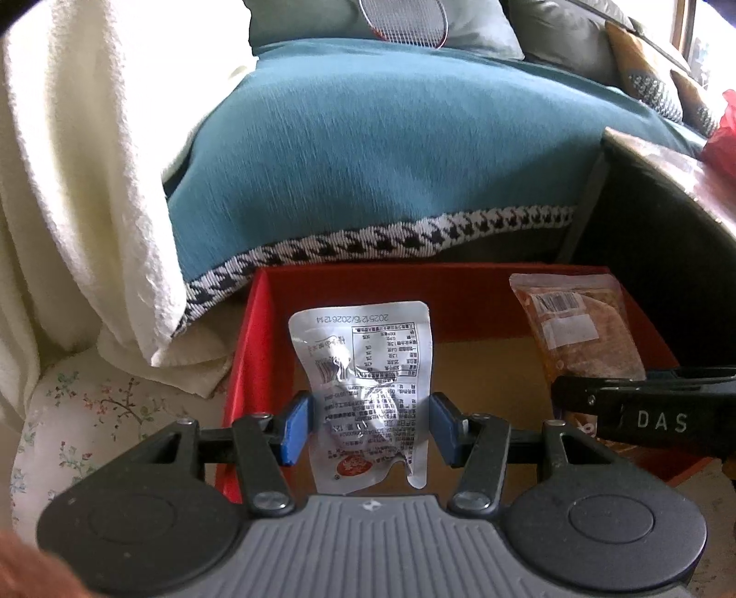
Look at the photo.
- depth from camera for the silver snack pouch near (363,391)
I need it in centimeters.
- Approximately 13.5 cm.
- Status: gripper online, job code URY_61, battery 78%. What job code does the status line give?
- URY_61
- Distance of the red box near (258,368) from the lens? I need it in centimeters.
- 18.5 cm, roughly.
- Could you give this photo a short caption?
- A gripper holds a packet over an open container in a furnished room.
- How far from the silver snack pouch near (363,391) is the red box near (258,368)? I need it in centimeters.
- 7.8 cm
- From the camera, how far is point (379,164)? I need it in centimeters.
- About 19.3 cm.
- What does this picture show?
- A black two-jawed gripper is holding a silver printed pouch above a red-sided box with another packet in it, in front of furniture draped with teal and cream fabric.
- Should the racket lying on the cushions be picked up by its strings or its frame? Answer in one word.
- Frame
